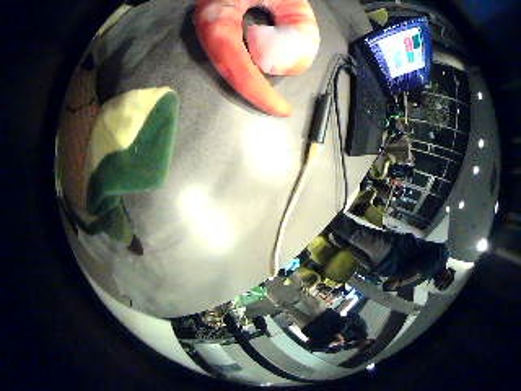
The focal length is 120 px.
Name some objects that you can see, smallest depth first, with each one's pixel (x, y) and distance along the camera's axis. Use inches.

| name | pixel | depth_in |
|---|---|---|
| yellow-green chair | [321, 250] | 63.8 |
| yellow-green chair | [373, 214] | 66.9 |
| yellow-green chair | [365, 197] | 77.8 |
| yellow-green chair | [380, 170] | 84.5 |

